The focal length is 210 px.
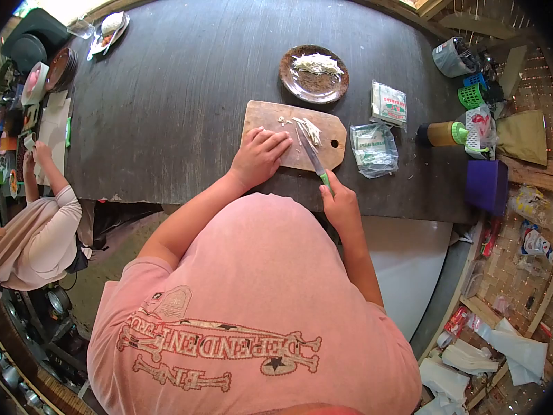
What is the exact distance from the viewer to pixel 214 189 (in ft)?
1.53

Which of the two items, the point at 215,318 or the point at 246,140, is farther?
the point at 246,140

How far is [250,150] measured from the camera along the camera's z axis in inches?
18.86

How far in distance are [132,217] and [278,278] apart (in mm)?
998

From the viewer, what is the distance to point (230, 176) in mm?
491

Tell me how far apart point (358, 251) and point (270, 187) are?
10.62 inches

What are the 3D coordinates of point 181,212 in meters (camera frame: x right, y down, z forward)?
(-0.205, 0.010, 0.429)

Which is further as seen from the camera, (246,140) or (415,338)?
(415,338)

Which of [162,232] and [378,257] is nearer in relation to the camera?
[162,232]

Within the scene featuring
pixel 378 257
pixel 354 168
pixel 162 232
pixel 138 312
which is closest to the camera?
pixel 138 312

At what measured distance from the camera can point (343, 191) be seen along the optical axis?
0.46m

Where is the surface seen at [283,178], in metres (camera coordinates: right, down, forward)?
(0.020, -0.075, 0.553)

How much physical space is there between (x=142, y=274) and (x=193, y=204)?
0.653 feet

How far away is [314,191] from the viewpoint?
0.57 meters

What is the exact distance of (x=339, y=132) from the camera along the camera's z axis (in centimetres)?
53.0

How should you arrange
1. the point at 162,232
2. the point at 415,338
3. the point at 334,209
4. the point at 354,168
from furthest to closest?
the point at 415,338, the point at 354,168, the point at 334,209, the point at 162,232

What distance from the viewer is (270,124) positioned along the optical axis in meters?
0.51

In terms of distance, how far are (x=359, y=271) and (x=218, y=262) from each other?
1.020ft

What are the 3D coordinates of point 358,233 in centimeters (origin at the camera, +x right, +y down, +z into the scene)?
(18.2, 5.5, 44.1)

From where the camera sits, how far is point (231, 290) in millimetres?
232

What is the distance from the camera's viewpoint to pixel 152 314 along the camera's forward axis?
18.8 centimetres

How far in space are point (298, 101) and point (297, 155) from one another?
0.16 meters

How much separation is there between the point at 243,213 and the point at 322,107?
0.37 meters
